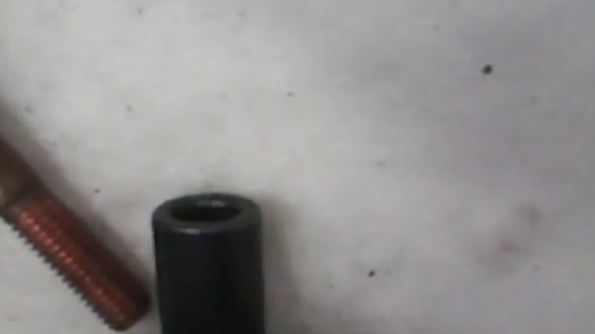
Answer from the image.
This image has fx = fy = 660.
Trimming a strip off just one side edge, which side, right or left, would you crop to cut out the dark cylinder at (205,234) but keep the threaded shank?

right

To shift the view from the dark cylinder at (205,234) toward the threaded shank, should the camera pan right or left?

left

